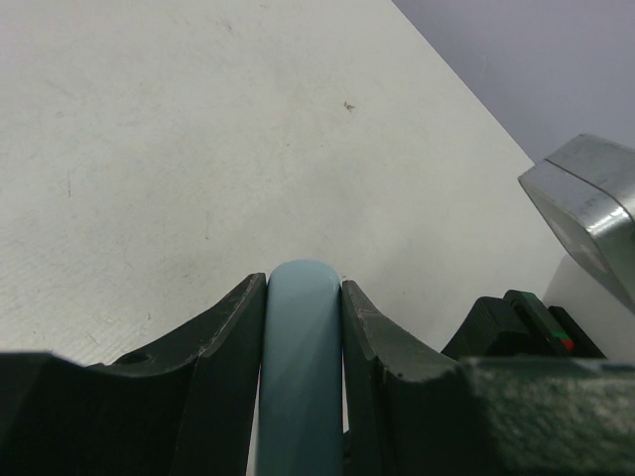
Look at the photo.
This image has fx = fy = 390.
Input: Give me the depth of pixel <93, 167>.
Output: ~285 mm
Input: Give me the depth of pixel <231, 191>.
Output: ~321 mm
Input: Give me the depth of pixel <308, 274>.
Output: ~138 mm
